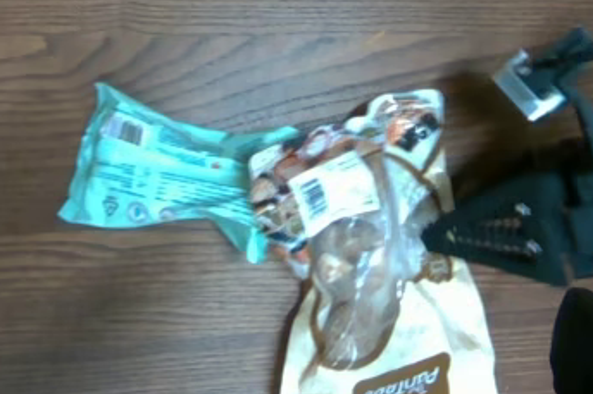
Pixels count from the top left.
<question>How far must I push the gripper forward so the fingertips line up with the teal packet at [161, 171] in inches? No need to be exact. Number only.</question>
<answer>8</answer>
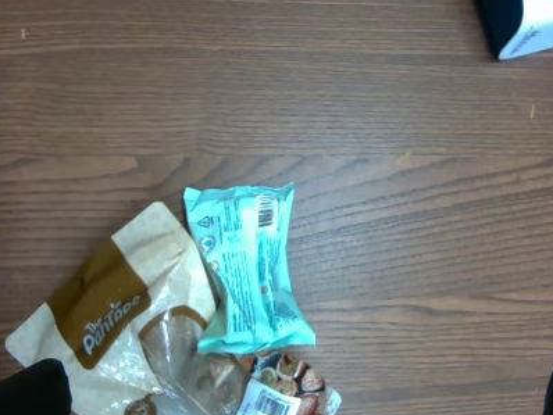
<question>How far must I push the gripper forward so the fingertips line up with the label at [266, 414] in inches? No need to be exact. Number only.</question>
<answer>6</answer>
